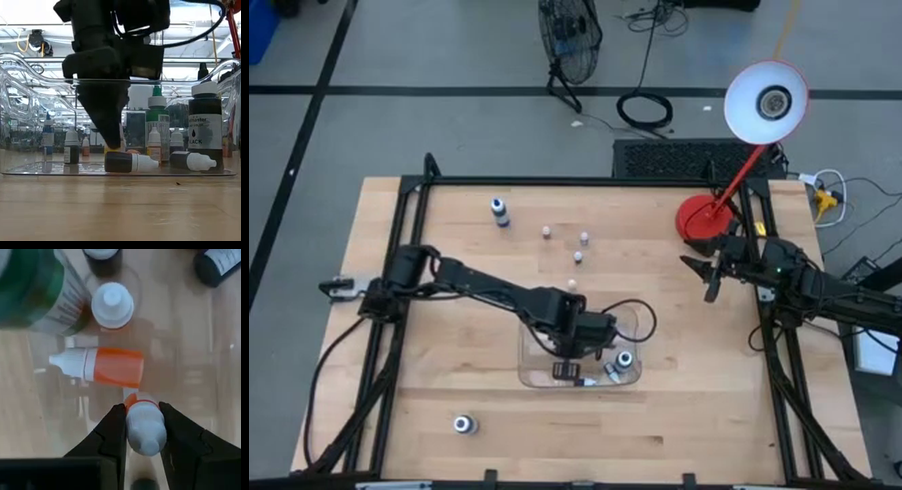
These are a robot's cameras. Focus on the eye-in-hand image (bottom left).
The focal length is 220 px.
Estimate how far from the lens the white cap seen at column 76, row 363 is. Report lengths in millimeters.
113 mm.

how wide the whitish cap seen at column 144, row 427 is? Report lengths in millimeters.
13 mm.

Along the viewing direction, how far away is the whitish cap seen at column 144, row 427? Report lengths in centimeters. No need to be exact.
8 cm.

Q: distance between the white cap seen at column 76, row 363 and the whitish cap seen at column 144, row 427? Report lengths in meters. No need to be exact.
0.05 m.

